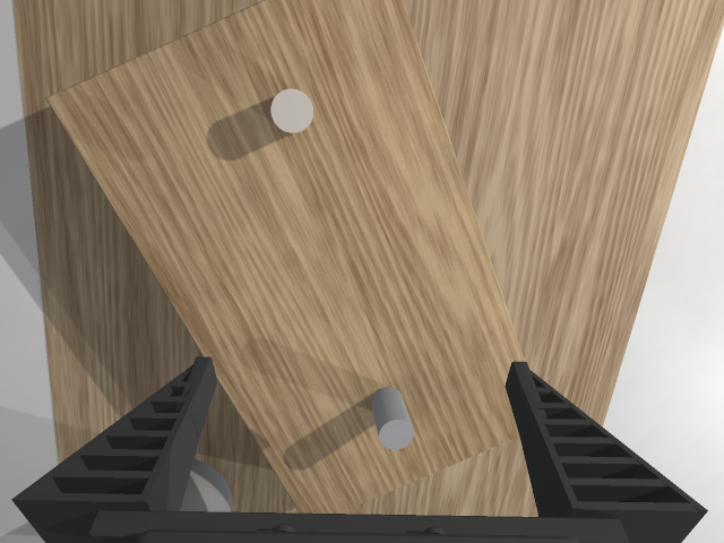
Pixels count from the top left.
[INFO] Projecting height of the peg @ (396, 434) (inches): 1.0 inches
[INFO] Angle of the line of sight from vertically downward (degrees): 19 deg
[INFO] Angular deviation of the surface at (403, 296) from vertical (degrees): 90 deg
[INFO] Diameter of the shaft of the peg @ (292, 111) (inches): 0.6 inches
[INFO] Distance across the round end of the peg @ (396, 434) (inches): 0.6 inches
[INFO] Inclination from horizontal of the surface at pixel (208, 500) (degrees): 81 deg
